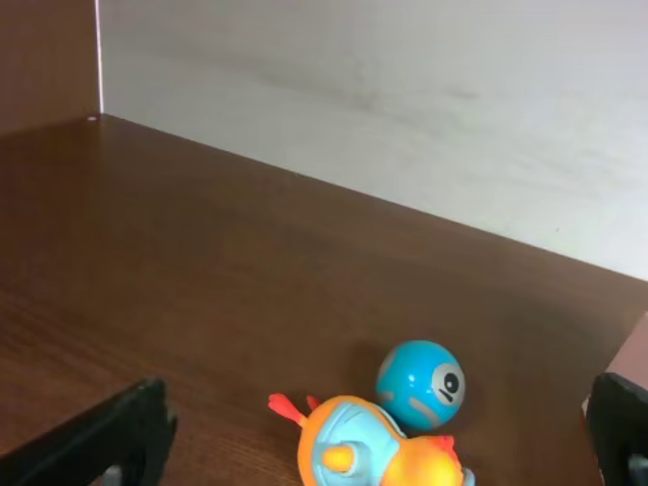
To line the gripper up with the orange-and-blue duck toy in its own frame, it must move 12 cm down.
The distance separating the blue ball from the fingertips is 18 cm.
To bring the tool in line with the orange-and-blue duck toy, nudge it left.
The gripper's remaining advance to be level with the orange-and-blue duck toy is 8 cm.
